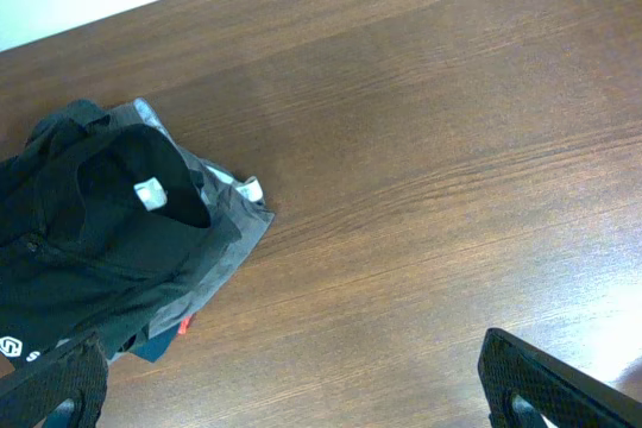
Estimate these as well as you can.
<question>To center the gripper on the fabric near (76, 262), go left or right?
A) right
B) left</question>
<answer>B</answer>
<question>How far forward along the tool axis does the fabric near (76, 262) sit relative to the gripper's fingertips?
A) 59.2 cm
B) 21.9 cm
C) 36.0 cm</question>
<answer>B</answer>
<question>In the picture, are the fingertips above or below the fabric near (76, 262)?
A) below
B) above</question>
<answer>A</answer>
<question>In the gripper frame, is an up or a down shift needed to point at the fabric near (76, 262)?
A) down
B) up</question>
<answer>A</answer>
